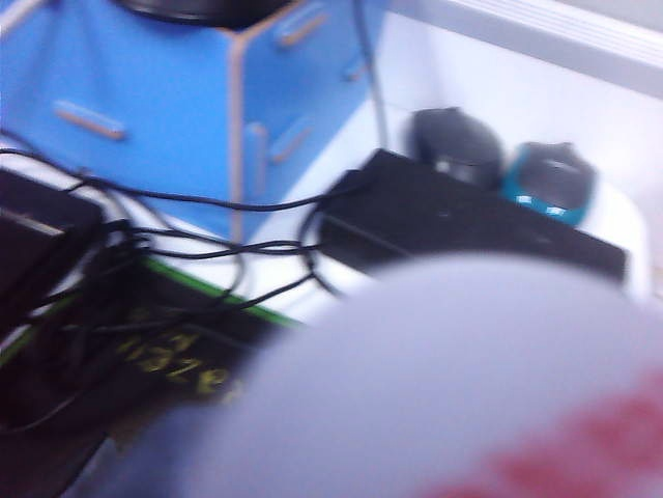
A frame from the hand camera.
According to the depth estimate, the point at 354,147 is 33.0 centimeters from the camera.
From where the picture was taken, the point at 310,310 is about 24.4 centimeters away.
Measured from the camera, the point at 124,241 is 24.9 centimeters away.
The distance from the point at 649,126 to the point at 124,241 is 33.7 centimeters.
